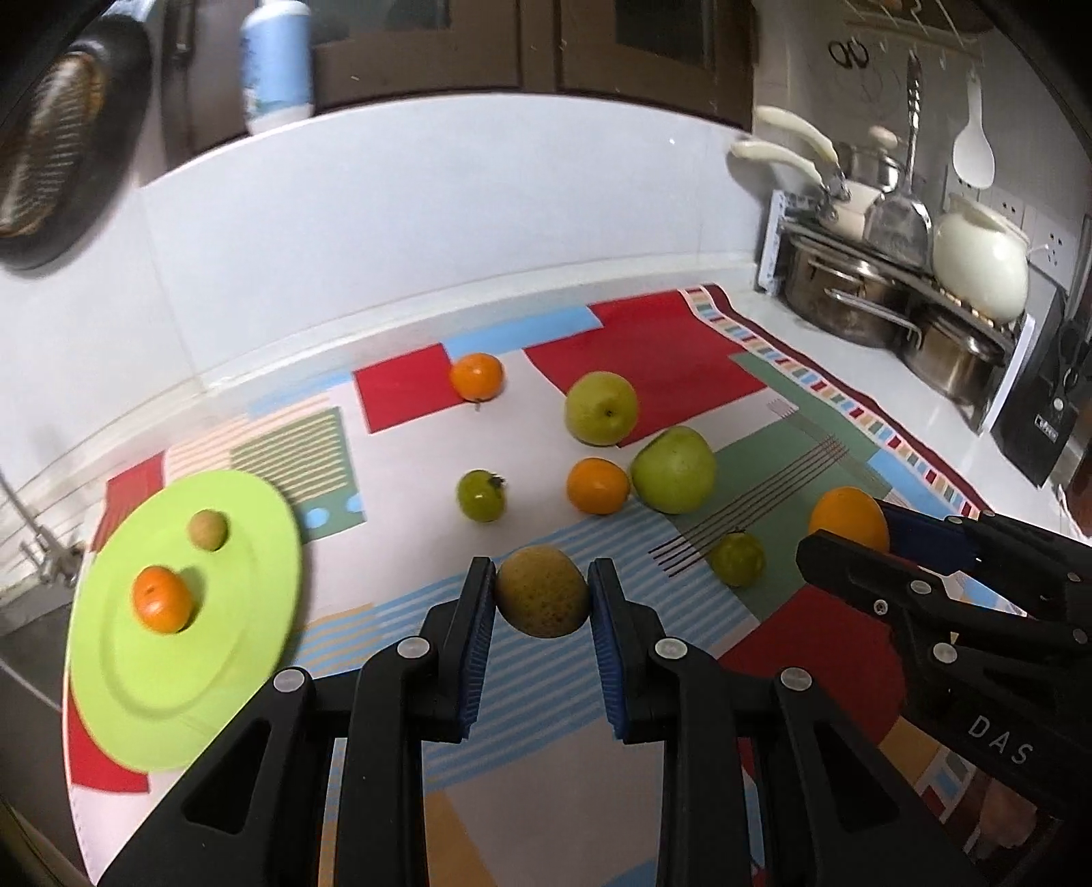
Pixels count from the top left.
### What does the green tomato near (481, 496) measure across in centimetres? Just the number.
2.7

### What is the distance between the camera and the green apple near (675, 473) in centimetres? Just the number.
21.8

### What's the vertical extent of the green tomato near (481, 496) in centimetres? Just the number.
2.4

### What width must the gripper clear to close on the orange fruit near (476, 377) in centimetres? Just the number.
4.1

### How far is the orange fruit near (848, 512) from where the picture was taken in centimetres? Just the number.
11.8

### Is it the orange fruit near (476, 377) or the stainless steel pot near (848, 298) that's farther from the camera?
stainless steel pot

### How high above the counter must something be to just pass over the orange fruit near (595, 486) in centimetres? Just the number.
2.7

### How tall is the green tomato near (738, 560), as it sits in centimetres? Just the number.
2.4

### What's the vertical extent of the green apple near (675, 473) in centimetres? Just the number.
4.5

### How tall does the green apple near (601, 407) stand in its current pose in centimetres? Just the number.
4.5

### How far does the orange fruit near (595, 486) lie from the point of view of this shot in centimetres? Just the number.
23.0

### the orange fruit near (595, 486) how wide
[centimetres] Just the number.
3.5

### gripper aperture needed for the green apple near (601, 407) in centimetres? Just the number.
4.8

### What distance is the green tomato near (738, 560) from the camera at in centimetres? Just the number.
19.0

